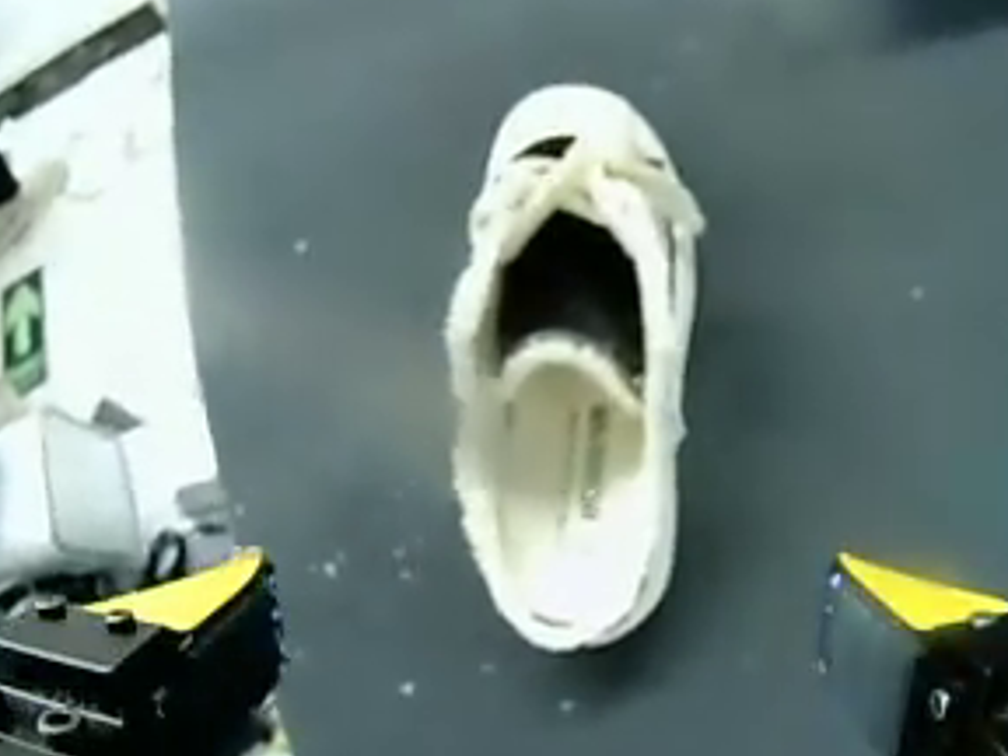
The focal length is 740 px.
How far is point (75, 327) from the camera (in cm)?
127.4
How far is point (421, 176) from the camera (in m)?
0.40
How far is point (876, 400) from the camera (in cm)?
32.9
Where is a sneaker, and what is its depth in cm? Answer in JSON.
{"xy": [575, 295], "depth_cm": 28.8}
